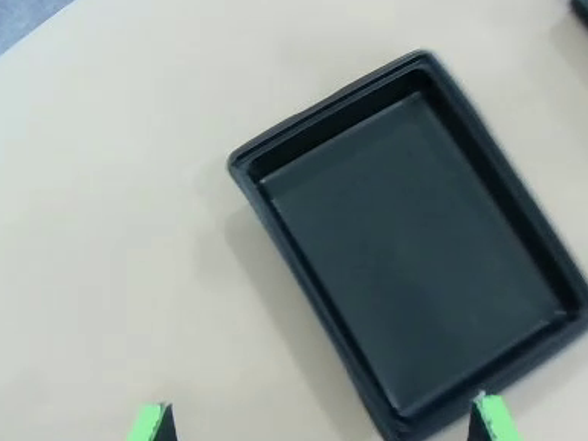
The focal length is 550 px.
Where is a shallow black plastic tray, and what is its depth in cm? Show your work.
Position in the image: (442, 286)
Endpoints: (331, 98), (500, 388)
Size in the image = √((500 − 331)² + (388 − 98)²) = 336 px
Physical size ≈ 18.7 cm
Depth = focal length × physical size ÷ size in the image = 550 × 18.7 ÷ 336 = 30.6 cm
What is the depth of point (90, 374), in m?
0.32
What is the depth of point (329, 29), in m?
0.35
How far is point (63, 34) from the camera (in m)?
0.36
